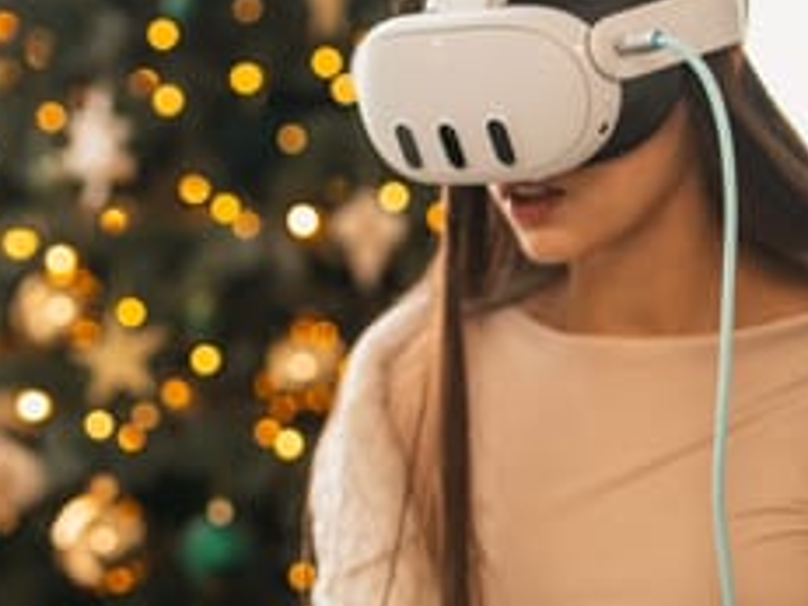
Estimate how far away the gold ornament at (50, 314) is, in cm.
335.7
